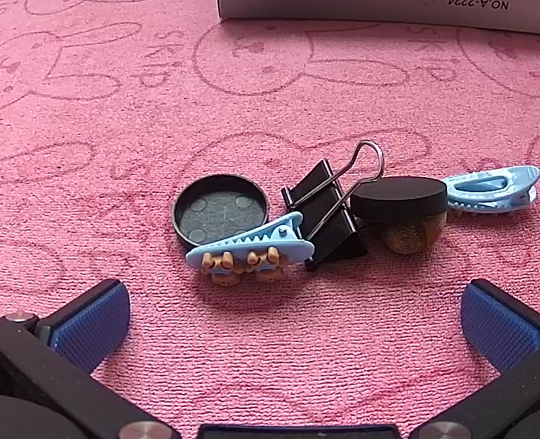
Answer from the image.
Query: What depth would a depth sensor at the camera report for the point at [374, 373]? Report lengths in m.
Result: 0.143 m
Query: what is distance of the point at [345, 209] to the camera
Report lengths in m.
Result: 0.162 m
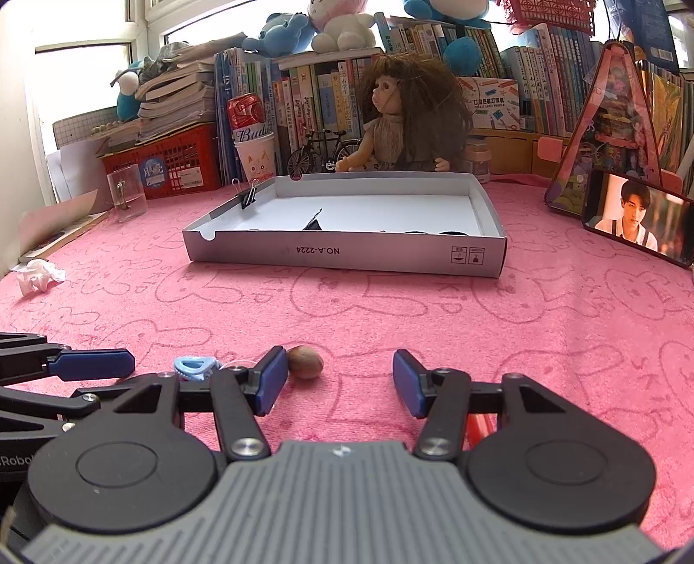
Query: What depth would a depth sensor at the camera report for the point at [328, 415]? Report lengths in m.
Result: 0.150 m
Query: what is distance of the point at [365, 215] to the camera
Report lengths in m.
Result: 0.385 m
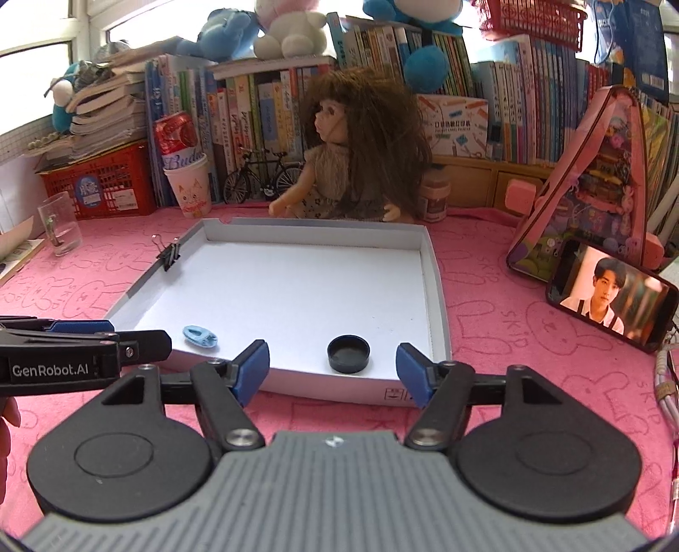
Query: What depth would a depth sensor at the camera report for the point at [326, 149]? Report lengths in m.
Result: 0.424 m
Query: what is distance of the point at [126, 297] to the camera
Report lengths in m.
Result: 0.270 m
